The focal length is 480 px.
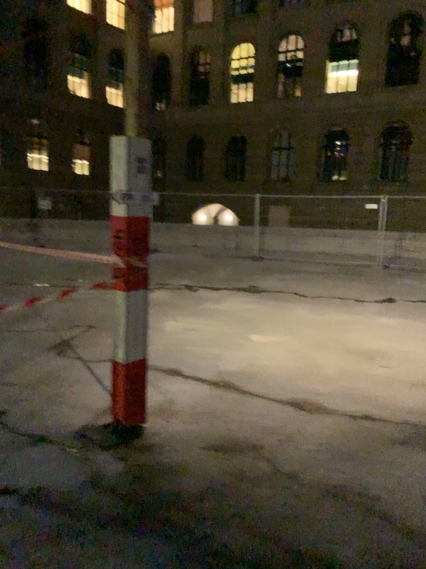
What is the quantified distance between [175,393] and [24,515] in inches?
71.7

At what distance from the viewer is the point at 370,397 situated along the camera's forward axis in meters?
4.06

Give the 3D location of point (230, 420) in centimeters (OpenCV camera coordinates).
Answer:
(14, 108, 362)

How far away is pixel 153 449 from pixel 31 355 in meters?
2.39

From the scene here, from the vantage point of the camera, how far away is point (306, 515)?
2.45m

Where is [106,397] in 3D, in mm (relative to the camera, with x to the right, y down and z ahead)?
(-865, 978, 3895)

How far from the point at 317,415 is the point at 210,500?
1.44 metres

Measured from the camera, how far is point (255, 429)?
3.48 m

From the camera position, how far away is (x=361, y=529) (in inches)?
93.0

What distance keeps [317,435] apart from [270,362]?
1483 millimetres

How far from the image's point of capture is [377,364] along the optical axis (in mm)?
4754

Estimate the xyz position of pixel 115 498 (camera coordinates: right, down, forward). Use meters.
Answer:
(-0.53, 1.19, 2.59)

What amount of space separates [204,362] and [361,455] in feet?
6.80

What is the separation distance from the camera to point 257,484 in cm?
274

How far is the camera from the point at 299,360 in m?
4.91

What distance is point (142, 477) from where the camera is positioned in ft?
9.14

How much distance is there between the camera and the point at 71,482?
2723mm
